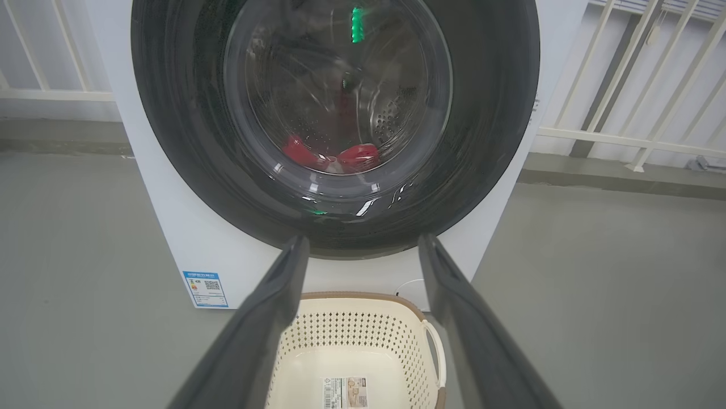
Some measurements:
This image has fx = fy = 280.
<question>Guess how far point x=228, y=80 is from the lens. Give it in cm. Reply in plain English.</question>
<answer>Estimated at 34.2 centimetres.</answer>
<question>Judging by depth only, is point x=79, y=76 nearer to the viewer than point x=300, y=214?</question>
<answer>No</answer>
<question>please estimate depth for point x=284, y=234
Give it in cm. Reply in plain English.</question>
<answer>Maybe 41.4 centimetres.</answer>
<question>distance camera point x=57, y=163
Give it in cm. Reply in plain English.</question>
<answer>That's 104.1 centimetres.</answer>
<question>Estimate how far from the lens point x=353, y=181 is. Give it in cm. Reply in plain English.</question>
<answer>That's 46.1 centimetres.</answer>
